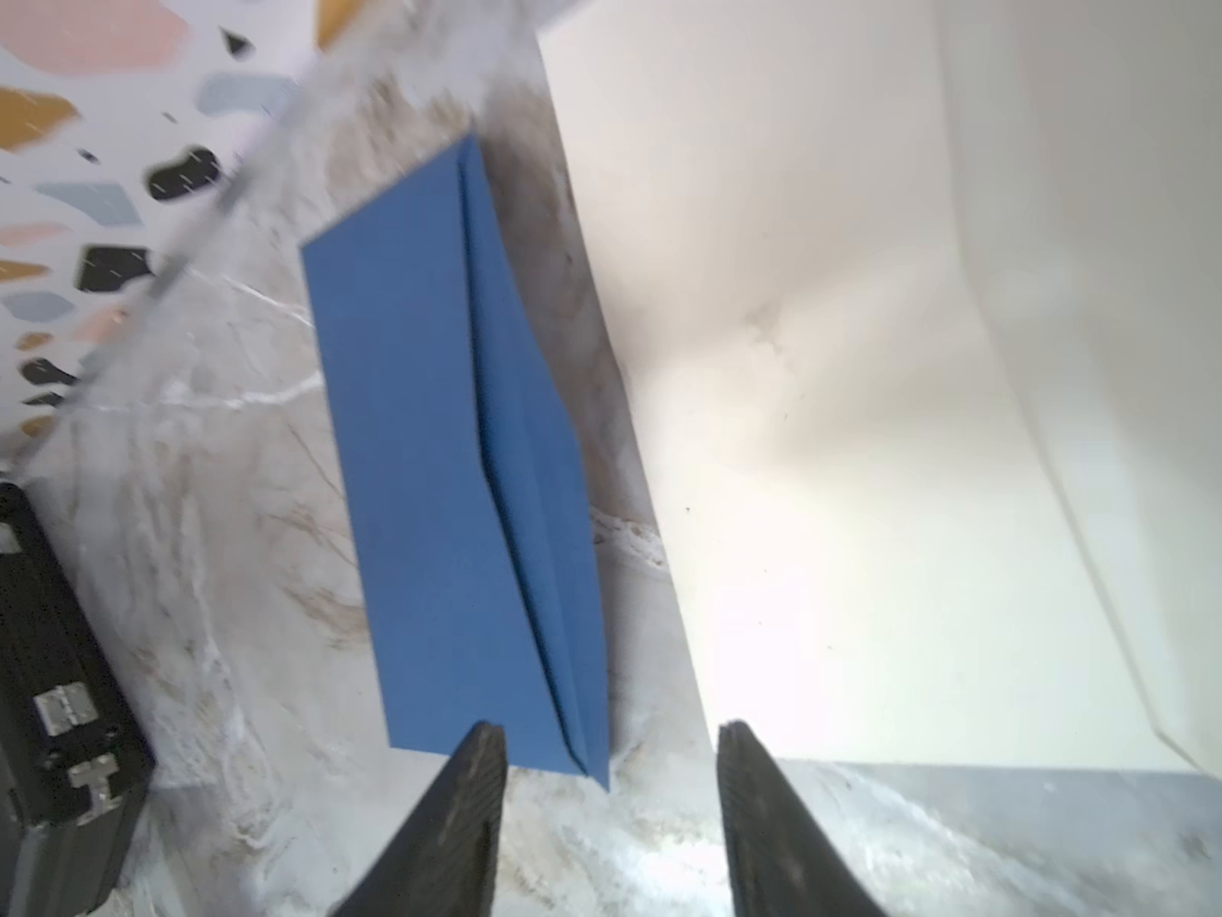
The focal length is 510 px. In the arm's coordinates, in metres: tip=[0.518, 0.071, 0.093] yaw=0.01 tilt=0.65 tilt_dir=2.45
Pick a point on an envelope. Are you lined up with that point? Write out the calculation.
Envelope: pixel (457, 444)
Spot straight below the gripper: (728, 625)
Error right in the picture ~ -0.105 m
Error up in the picture ~ 0.047 m
Picture right, in the arm's axes = (cos(yaw), sin(yaw)) = (cos(0.01), sin(0.01)) = (1.000, 0.010)
Picture up, in the arm's axes = (-sin(yaw), cos(yaw)) = (-0.010, 1.000)
Move = error right * picture right + error up * picture up = -0.105 * (1.000, 0.010) + 0.047 * (-0.010, 1.000) = (-0.105, 0.046) m
New position = tip + move = (0.518, 0.071) + (-0.105, 0.046) = (0.413, 0.117) m
Length of the move = sqrt((-0.105)**2 + 0.046**2) = 0.115 m
Lined up (within 0.02 m)? 0.115 >= 0.02, so no
